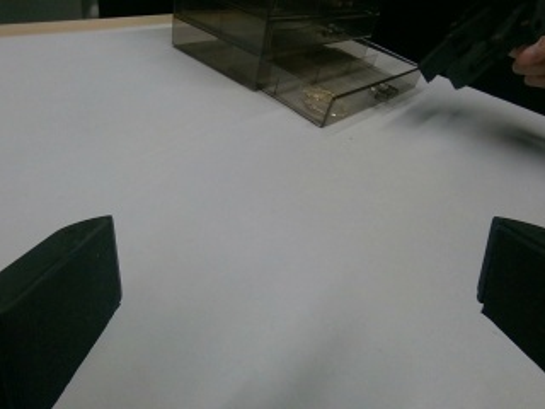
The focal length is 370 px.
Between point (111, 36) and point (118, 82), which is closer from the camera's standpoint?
point (118, 82)

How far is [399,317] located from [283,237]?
78mm

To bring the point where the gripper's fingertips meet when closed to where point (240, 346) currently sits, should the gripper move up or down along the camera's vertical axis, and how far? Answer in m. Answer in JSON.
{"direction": "down", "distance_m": 0.056}

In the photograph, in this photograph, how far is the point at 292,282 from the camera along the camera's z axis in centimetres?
20.0

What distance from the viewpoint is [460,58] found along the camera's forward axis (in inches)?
13.68

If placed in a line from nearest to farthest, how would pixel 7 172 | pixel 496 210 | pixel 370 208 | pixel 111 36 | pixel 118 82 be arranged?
1. pixel 7 172
2. pixel 370 208
3. pixel 496 210
4. pixel 118 82
5. pixel 111 36

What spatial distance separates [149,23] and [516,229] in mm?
501

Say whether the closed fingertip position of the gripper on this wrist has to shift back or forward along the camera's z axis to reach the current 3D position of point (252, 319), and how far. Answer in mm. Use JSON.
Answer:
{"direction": "forward", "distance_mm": 64}

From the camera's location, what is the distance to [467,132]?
41.5 centimetres

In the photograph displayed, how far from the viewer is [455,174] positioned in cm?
33.4

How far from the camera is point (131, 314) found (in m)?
0.17

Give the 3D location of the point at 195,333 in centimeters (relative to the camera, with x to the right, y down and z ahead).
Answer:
(-3.5, 5.8, 16.6)

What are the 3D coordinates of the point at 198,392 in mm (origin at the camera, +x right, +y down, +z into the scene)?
(-30, 75, 147)

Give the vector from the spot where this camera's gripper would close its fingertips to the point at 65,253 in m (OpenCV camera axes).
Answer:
(-0.047, 0.002, -0.045)

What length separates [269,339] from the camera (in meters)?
0.17

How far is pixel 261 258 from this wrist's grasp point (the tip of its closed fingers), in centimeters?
9.8

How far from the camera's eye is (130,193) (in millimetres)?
224

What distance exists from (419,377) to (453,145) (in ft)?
0.90

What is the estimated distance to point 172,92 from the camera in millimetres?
336

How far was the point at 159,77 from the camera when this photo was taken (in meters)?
0.35

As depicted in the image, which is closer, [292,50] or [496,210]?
[496,210]

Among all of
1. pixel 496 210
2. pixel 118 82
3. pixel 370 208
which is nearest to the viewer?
pixel 370 208

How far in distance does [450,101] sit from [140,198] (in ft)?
1.39

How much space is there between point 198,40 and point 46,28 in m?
0.16

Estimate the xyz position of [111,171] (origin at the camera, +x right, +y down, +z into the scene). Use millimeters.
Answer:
(-104, -21, 236)

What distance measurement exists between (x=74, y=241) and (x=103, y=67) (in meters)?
0.33

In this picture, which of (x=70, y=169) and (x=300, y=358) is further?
(x=70, y=169)
